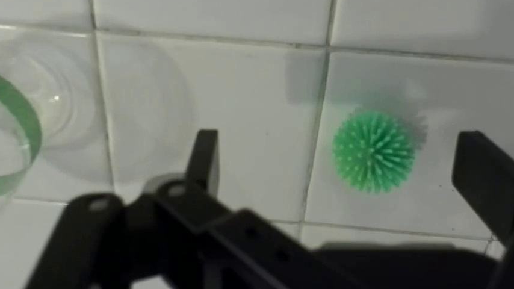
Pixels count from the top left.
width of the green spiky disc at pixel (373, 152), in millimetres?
40 millimetres
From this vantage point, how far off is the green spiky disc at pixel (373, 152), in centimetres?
21.5 centimetres
